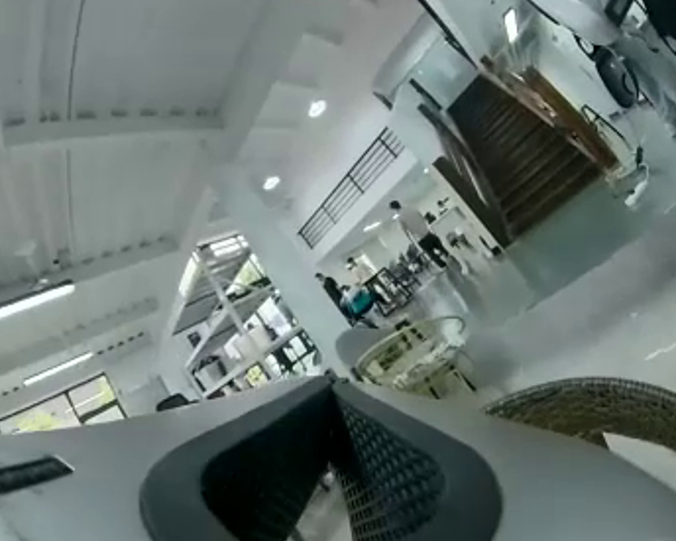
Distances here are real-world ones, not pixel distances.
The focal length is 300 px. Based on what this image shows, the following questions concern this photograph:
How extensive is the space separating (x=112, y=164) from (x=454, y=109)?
19.431 ft

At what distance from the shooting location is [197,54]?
145.2 centimetres

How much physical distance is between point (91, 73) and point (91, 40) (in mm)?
204

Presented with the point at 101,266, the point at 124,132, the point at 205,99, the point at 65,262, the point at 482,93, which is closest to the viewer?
the point at 124,132

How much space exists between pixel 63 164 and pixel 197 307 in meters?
1.697

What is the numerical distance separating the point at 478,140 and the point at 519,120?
765mm

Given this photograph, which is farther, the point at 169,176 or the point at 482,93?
the point at 482,93

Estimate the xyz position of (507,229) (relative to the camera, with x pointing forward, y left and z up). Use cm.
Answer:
(275.5, -172.6, 38.0)

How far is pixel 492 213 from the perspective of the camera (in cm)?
278.2

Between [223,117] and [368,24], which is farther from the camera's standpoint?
[368,24]

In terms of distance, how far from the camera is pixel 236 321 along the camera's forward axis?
6.155 ft

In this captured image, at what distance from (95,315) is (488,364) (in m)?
4.556

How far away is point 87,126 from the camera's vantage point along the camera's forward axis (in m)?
1.306

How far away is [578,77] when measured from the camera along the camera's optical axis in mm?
3561

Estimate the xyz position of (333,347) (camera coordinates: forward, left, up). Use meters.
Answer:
(2.019, 0.033, -0.523)

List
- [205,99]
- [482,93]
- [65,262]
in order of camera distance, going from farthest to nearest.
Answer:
[482,93]
[65,262]
[205,99]

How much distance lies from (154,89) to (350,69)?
5.752m

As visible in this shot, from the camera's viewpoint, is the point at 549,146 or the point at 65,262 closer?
the point at 65,262

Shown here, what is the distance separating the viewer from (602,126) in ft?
7.715

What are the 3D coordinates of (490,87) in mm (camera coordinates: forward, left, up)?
(4426, -2823, 3255)

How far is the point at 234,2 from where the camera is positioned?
4.182 feet

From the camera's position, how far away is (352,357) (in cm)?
162.6

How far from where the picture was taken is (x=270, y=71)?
1.690m
